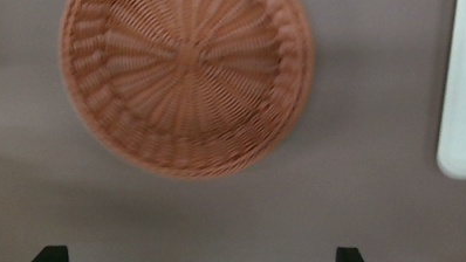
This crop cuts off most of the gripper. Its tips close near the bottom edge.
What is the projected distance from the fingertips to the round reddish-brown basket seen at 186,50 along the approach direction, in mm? Estimated 412 millimeters.
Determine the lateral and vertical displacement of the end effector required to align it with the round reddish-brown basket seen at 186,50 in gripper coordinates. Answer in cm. It's 5 centimeters to the left and 6 centimeters up in the gripper's frame.
